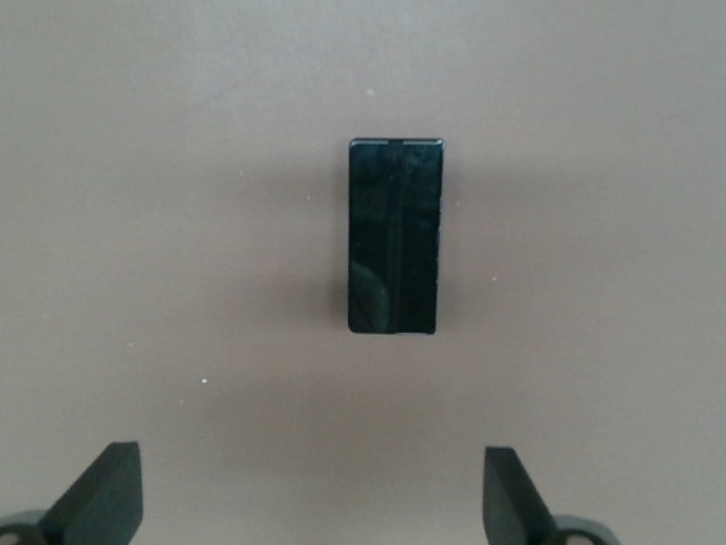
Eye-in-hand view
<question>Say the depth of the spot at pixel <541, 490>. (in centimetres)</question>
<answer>Around 54.0 cm.</answer>
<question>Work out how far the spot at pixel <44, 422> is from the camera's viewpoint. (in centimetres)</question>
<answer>Around 51.7 cm.</answer>
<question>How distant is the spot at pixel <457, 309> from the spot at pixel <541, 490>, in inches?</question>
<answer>Around 7.7 in.</answer>
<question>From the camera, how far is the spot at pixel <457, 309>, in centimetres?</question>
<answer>Around 48.8 cm.</answer>
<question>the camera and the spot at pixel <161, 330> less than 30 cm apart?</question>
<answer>No.</answer>
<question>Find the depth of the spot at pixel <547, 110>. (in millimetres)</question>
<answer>Around 439 mm.</answer>
